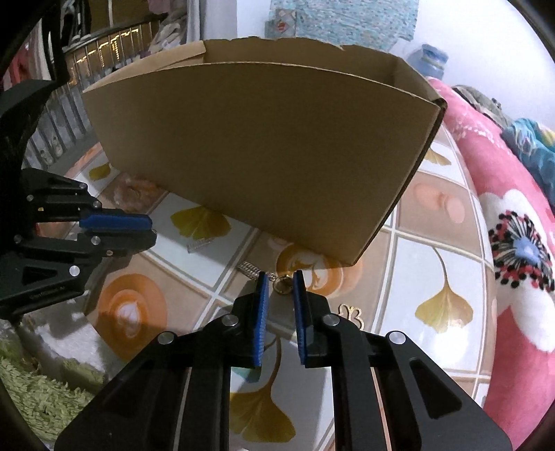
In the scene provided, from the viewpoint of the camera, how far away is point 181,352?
61 millimetres

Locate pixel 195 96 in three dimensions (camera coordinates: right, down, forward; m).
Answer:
(-0.039, -0.059, 0.076)

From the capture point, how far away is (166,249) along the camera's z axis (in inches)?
5.47

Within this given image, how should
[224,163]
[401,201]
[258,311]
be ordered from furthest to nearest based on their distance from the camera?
[401,201] > [224,163] > [258,311]

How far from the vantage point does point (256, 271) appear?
133 mm

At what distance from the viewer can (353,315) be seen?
11.7cm

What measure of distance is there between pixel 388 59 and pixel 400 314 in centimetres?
26.1

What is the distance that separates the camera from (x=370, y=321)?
113mm

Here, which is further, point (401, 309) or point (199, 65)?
point (401, 309)

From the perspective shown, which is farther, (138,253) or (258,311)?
(138,253)

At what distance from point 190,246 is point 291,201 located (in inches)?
3.21

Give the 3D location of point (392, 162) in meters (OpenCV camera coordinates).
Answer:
(0.039, -0.024, 0.068)

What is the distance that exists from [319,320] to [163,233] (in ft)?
0.43

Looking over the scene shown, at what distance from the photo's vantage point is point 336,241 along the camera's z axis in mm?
122

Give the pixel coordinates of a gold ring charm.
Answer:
(282, 285)

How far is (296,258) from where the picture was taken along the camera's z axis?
5.46 inches

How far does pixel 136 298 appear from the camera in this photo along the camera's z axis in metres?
0.12

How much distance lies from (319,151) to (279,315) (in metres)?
0.09
